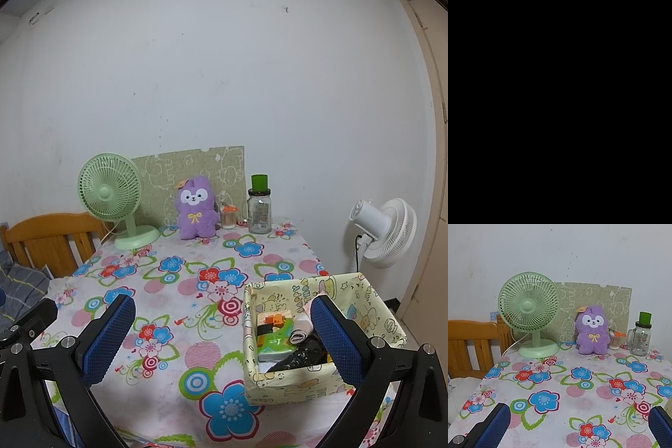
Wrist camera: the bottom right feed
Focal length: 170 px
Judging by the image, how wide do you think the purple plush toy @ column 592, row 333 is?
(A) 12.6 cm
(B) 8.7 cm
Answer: A
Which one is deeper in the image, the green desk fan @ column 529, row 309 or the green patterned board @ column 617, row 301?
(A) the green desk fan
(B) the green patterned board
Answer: B
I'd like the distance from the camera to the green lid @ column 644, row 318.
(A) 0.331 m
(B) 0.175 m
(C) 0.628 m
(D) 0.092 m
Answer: C
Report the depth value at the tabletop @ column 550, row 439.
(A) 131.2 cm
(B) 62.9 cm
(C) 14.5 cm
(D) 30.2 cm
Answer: D
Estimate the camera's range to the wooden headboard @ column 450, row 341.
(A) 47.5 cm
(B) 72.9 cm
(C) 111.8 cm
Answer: B
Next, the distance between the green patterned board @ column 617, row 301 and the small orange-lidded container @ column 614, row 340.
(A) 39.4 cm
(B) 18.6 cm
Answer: B
